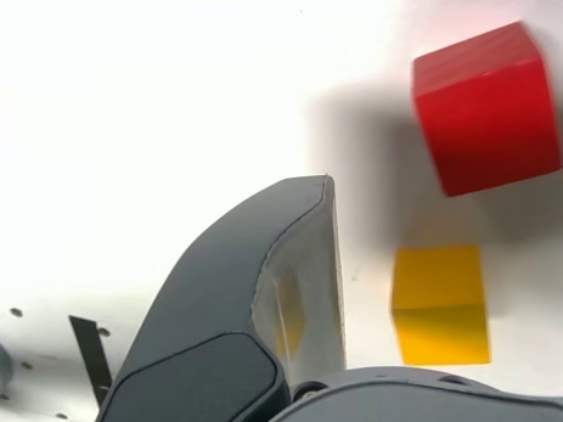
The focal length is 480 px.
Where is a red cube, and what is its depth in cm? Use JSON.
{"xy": [482, 93], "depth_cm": 14.5}
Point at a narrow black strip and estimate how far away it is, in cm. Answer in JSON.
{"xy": [90, 344], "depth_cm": 33.5}
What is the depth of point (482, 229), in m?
0.22
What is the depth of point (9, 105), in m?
0.23
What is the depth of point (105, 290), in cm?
29.5
